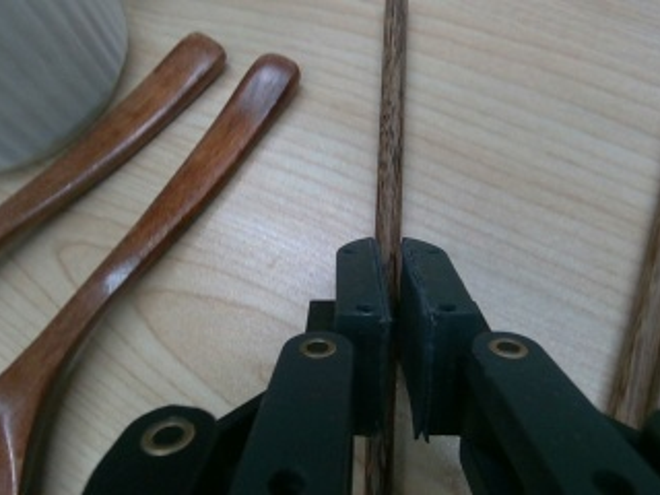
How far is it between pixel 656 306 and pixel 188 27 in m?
0.163

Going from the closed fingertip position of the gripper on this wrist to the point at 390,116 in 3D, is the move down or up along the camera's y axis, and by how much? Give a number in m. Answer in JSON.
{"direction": "up", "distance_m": 0.047}

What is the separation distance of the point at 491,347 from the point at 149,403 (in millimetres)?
83

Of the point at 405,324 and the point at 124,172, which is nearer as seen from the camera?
the point at 405,324

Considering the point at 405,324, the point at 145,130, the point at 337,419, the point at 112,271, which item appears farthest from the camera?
the point at 145,130

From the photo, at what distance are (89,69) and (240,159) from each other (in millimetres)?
50

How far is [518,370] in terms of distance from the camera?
0.064 m

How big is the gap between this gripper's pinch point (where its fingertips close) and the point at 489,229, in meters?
0.033

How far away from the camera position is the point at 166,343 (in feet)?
0.376

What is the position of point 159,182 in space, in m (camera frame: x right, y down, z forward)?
(-0.049, -0.019, 0.132)

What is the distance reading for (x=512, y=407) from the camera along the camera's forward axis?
0.186 ft

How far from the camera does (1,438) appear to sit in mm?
98

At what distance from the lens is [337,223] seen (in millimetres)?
123

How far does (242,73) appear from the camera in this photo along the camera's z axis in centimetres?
14.5

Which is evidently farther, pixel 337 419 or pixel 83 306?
pixel 83 306

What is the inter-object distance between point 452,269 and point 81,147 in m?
0.109

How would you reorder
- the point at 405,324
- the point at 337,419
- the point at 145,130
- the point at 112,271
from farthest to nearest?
the point at 145,130, the point at 112,271, the point at 405,324, the point at 337,419

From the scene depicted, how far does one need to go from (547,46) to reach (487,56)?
20 millimetres

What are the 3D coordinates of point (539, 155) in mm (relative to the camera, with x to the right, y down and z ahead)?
(60, -27, 126)

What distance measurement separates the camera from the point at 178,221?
0.120m

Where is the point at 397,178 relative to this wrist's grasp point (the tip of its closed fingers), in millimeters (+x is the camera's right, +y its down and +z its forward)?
(5, -28, 12)

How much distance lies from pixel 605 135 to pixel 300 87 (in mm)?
93

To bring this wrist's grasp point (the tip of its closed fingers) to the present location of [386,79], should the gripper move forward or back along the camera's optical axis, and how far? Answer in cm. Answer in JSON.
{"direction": "forward", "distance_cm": 2.3}

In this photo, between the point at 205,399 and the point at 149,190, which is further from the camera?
the point at 149,190

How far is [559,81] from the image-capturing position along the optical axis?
13.5 centimetres

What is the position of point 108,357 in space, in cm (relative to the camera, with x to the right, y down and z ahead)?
(-5.6, 2.8, 11.4)

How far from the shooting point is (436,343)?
2.95 inches
